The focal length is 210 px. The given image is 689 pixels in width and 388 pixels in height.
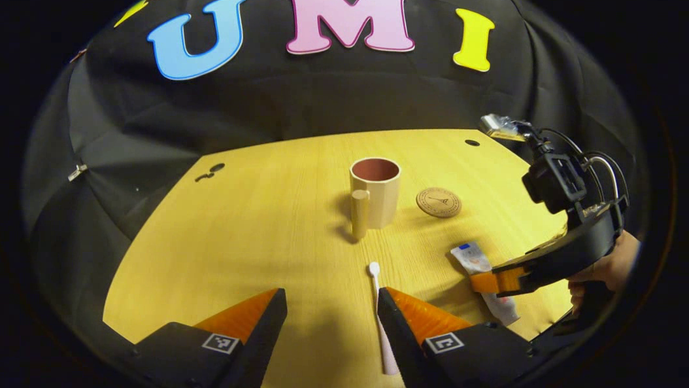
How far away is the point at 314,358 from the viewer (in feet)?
0.547

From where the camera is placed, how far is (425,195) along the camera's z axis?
397 millimetres

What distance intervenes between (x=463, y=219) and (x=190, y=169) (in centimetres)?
79.5

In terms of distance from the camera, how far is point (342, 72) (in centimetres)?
49.3

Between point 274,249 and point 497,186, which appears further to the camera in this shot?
point 497,186

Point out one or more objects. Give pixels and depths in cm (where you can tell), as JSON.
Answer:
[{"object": "beige cup", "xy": [374, 188], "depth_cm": 28.7}, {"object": "toothbrush", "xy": [387, 358]}]

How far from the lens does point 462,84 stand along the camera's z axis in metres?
0.519

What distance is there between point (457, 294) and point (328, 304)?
0.576 feet

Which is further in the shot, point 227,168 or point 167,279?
point 227,168

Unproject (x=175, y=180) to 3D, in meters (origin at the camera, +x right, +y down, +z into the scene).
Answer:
(-0.635, -0.066, 0.601)

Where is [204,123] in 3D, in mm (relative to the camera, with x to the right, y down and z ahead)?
(-452, -270, 540)

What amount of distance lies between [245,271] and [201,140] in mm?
575

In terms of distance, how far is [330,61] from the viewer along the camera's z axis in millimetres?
460

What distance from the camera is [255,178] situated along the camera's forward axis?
0.487 metres

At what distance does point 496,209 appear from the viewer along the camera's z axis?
34.6 cm

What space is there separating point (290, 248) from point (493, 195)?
1.432 ft

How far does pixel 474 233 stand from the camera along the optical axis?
0.308 m
